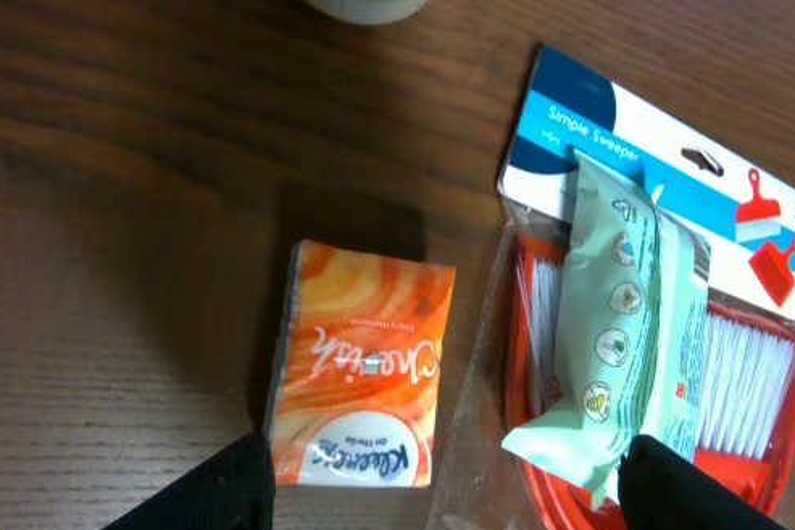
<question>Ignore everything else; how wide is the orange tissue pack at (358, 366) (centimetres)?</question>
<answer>Around 5.1 centimetres, I'd say.</answer>
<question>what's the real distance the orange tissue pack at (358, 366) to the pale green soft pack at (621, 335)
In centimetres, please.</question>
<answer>approx 8.9 centimetres</answer>
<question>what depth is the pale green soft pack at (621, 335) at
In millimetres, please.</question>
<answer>Approximately 180 millimetres.</answer>
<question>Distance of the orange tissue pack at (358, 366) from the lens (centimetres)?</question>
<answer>Close to 16.0 centimetres.</answer>
